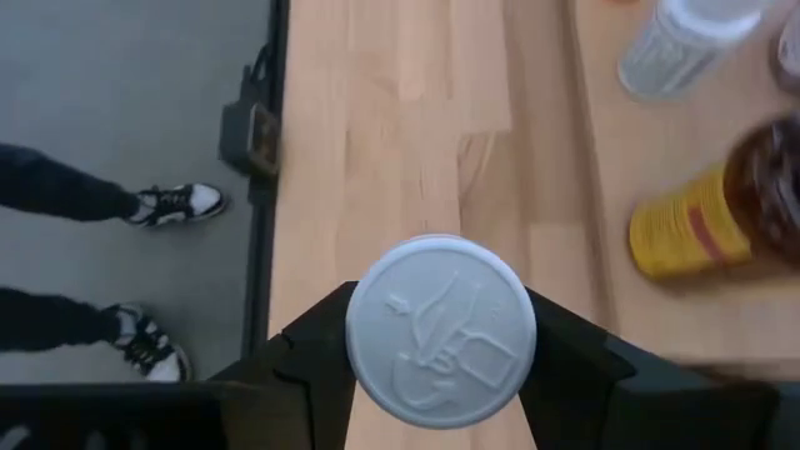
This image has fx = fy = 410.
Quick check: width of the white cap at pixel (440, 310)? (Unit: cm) 3.7
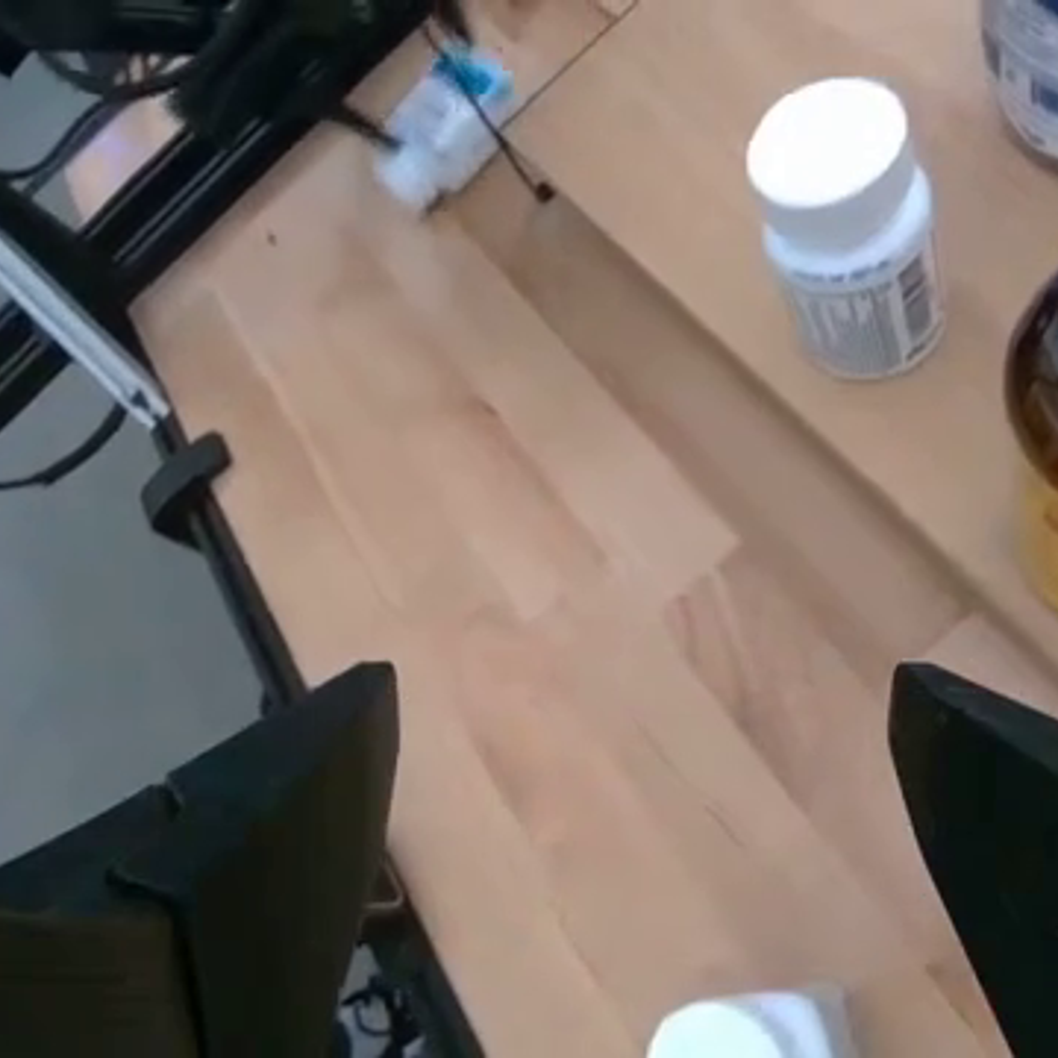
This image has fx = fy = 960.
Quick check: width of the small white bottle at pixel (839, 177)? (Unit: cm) 4.7
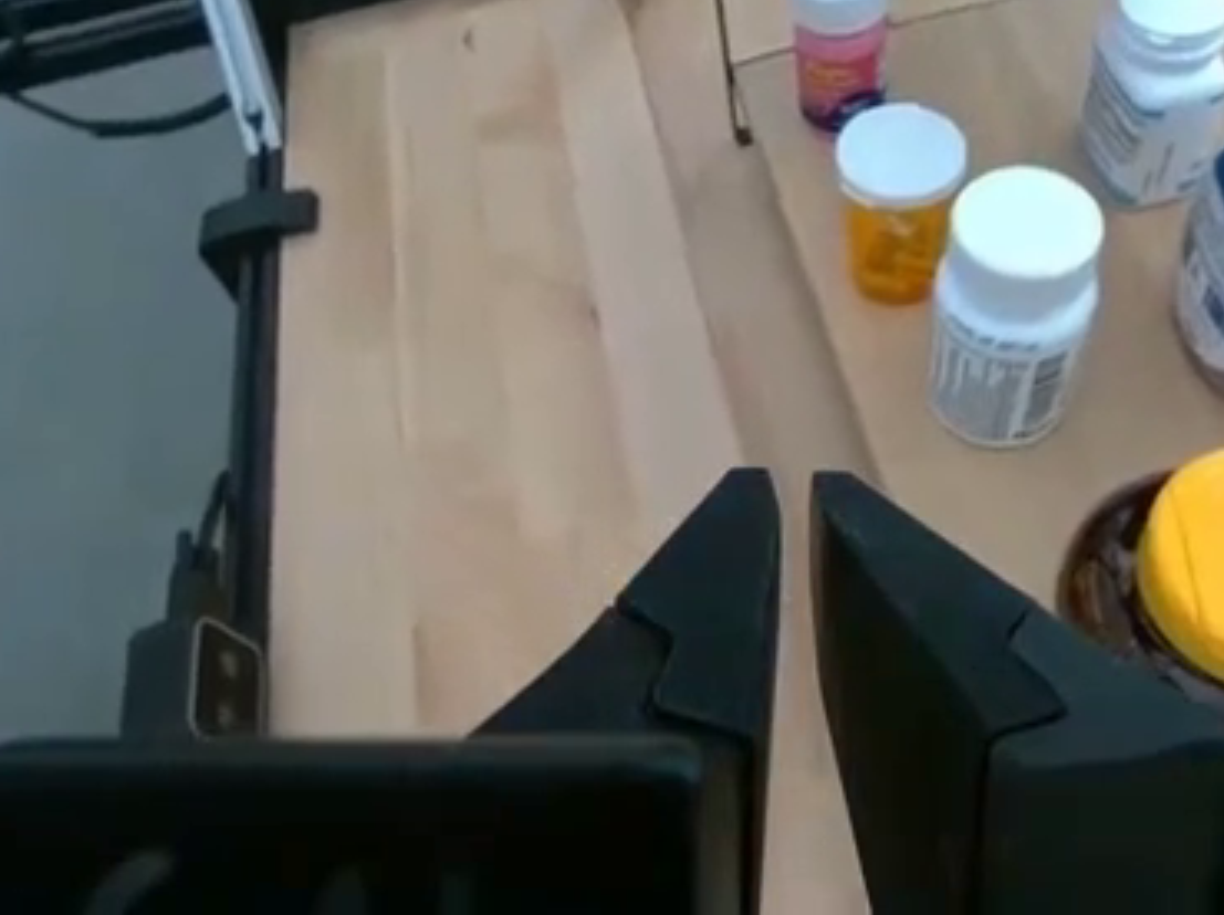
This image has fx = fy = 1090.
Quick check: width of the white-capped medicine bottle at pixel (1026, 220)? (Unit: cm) 4.6
